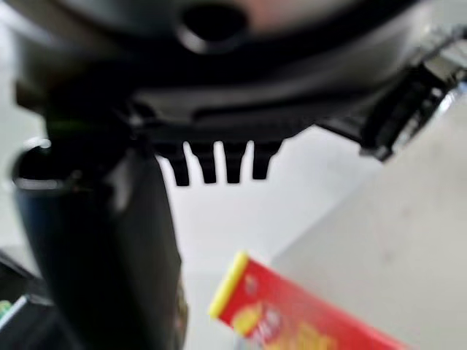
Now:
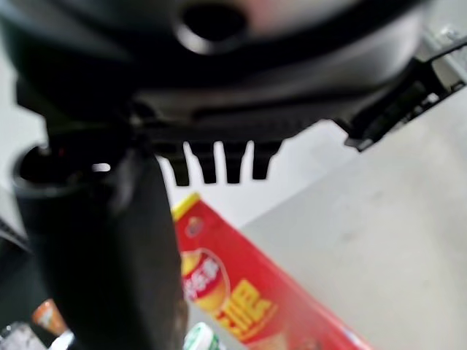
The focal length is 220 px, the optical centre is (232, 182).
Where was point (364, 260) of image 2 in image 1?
[413, 277]
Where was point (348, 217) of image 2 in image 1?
[386, 234]
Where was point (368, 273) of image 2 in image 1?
[420, 289]
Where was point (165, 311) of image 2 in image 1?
on the gripper
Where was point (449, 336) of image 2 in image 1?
out of view
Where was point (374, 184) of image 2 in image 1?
[404, 197]
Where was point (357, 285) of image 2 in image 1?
[412, 304]
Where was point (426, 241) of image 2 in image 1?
out of view
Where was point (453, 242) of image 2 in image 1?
out of view
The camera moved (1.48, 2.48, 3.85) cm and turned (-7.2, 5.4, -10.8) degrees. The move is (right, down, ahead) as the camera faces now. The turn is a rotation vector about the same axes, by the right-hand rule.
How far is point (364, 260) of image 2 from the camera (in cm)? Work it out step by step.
Match in image 1: (413, 277)
Lens distortion: small
With the camera's turn undone = (413, 277) rotated by (7.2, -5.4, 10.8) degrees = (357, 267)
Shift in x = 357 - 364 = -7 px, too small to triangulate
Estimated depth ≈ 28.8 cm
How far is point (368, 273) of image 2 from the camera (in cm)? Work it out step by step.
Match in image 1: (420, 289)
Lens distortion: small
With the camera's turn undone = (420, 289) rotated by (7.2, -5.4, 10.8) degrees = (360, 278)
Shift in x = 360 - 368 = -8 px, too small to triangulate
Estimated depth ≈ 26.7 cm
